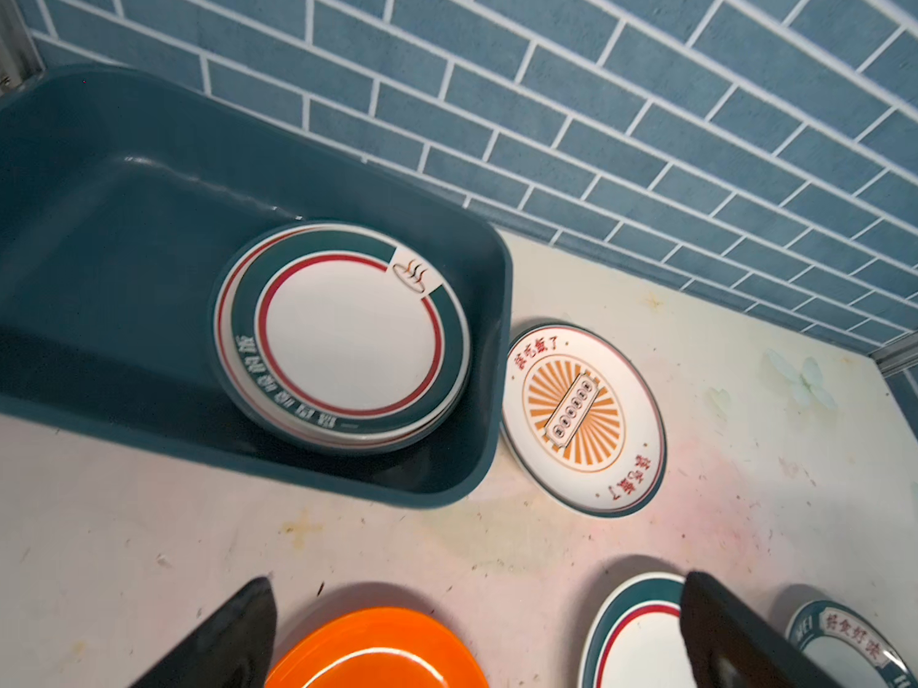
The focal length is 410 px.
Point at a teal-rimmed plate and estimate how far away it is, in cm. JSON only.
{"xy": [834, 635], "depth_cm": 37.7}
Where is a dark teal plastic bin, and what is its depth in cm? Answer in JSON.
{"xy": [83, 205], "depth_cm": 31.6}
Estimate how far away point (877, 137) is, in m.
0.420
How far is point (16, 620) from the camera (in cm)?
20.9
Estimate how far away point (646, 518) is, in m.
0.376
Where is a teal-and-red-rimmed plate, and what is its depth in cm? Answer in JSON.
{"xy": [342, 340], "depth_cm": 32.0}
